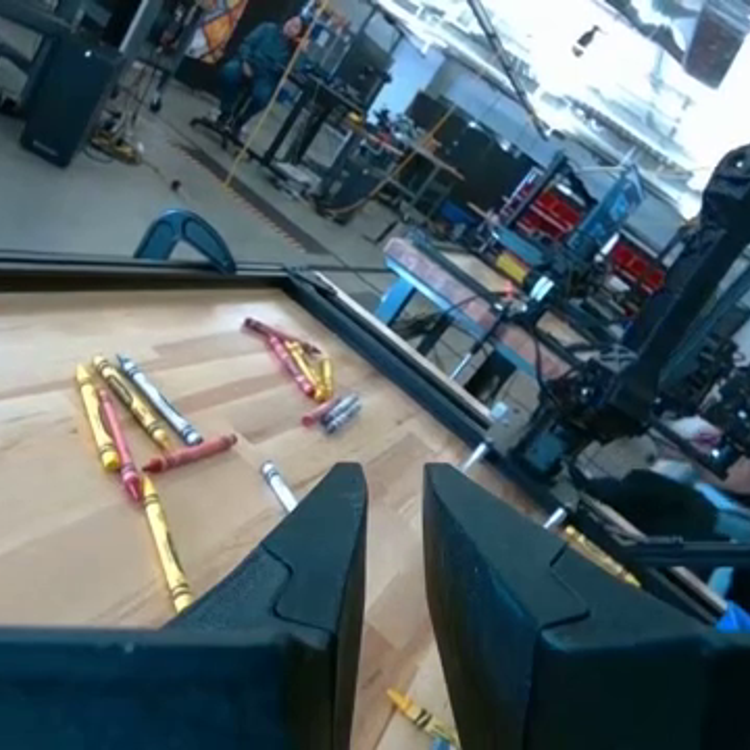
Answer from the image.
How far should the end effector advance along its axis to be level with the grey crayon @ (132, 371) (inches)?

13.2 in

can u tell if the grey crayon @ (132, 371) is left or right of gripper

left

After a 4.1 in push forward along its pointing axis, is the end effector still shy of the yellow crayon @ (178, 586)? Write 1 for yes and 0 for no.

1

Does the robot need to move its hand up or down, as its camera sees things, to point at the yellow crayon @ (178, 586)?

down

Does aligning the hand with the yellow crayon @ (178, 586) involve moving right? Write 1 for yes and 0 for no.

0

